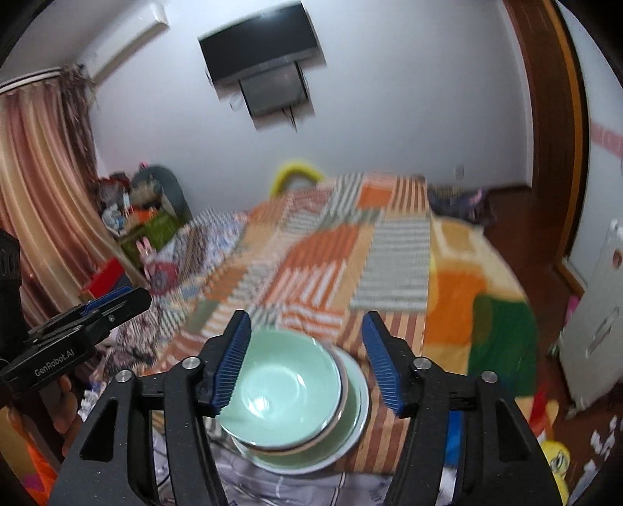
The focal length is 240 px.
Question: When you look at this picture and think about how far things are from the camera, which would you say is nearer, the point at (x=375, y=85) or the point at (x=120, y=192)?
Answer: Closer: the point at (x=375, y=85)

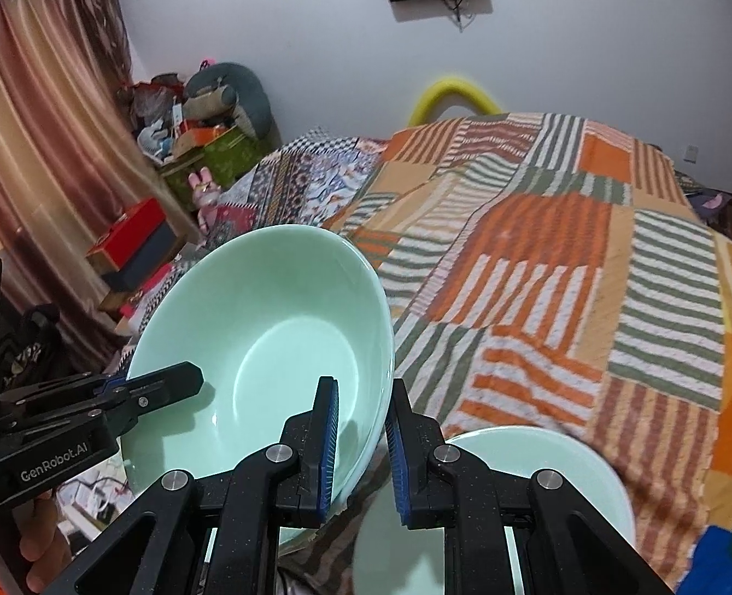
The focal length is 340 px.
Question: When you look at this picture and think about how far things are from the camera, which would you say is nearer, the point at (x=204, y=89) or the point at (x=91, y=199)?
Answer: Closer: the point at (x=91, y=199)

